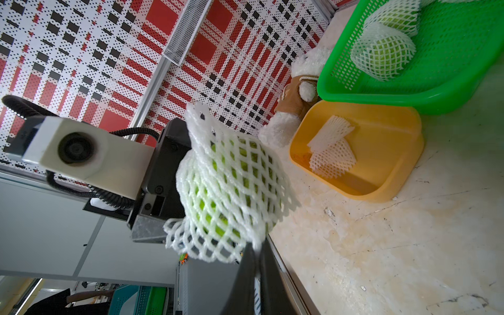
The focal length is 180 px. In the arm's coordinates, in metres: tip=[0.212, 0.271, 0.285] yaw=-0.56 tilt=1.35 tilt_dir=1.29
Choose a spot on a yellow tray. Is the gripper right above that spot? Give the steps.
Yellow tray: pixel (386, 139)
Going straight down, the gripper lands at: (422, 302)
Error right in the picture ~ 0.067 m (measured parallel to the ground, though from here the point appears left of the landing spot)
Error up in the picture ~ 0.225 m
Picture right, in the arm's axes = (cos(yaw), sin(yaw)) = (cos(-0.56), sin(-0.56)) = (0.847, -0.531)
Picture up, in the arm's axes = (-sin(yaw), cos(yaw)) = (0.531, 0.847)
Move = error right * picture right + error up * picture up = 0.067 * (0.847, -0.531) + 0.225 * (0.531, 0.847) = (0.176, 0.155) m
New position = tip + move = (0.212, 0.271) + (0.176, 0.155) = (0.388, 0.426) m
Distance to move = sqrt(0.176**2 + 0.155**2) = 0.235 m
Lined up (within 0.02 m)? 0.235 >= 0.02, so no
